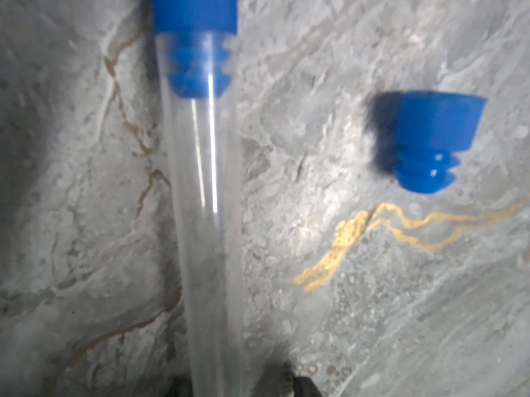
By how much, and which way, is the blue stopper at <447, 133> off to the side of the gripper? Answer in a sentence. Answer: The lateral move that lines the hand up with the blue stopper at <447, 133> is 42mm right.
